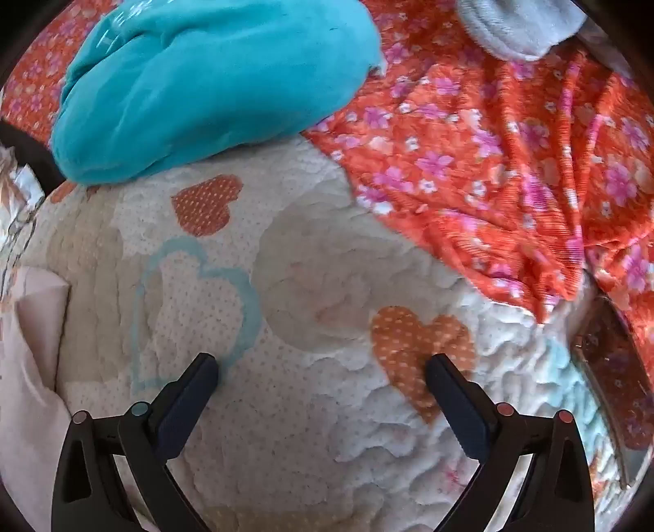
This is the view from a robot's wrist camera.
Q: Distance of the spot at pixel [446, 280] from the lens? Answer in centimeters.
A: 11.3
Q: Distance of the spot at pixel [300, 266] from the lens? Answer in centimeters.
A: 11.9
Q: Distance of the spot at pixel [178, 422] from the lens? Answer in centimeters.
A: 6.2
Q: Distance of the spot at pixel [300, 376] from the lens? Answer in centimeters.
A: 9.4
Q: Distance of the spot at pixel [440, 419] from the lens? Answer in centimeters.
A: 8.5
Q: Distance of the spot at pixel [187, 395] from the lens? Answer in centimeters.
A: 7.0
